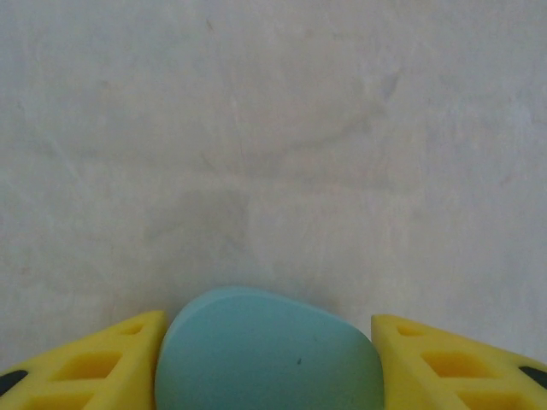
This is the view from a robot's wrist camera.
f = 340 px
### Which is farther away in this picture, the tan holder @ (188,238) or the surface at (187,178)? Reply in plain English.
I don't see a tan holder.

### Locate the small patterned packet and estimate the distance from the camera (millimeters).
I'd need a view that shows the small patterned packet, and this one doesn't.

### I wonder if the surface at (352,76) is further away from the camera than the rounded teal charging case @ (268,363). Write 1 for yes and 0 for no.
1

